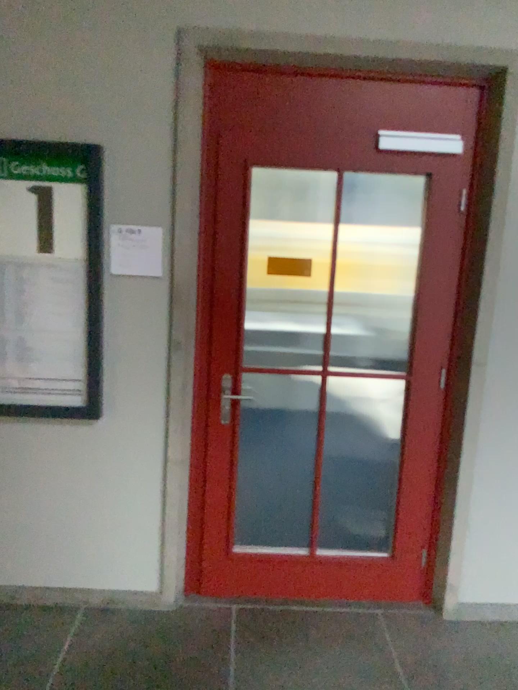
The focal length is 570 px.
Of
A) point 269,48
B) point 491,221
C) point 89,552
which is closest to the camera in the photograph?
point 269,48

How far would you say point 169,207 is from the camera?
2.31 m

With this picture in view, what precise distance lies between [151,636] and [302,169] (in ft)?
6.70

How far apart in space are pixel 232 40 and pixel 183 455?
1.72m

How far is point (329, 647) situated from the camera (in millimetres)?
2385

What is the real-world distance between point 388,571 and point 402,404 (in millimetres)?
817

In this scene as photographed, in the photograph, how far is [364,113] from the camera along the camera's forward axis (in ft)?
7.77

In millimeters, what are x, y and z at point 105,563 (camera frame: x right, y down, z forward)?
(-689, 1020, 2572)

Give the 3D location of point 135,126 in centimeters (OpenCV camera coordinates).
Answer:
(-49, -84, 227)

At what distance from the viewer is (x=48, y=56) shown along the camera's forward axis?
2223mm

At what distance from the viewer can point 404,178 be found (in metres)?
2.39

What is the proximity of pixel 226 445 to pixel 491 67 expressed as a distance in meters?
1.92

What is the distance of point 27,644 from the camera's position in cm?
229

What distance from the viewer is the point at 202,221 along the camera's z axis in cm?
239

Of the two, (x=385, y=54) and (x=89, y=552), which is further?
(x=89, y=552)

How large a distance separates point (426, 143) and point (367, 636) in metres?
2.12

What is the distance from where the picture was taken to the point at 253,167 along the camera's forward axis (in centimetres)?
237

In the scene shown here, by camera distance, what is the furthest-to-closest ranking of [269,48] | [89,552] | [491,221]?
[89,552]
[491,221]
[269,48]

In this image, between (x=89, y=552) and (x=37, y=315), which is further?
(x=89, y=552)

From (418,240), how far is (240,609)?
1.82 m

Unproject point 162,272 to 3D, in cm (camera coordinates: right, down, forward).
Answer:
(-40, -27, 236)

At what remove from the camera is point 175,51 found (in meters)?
2.22
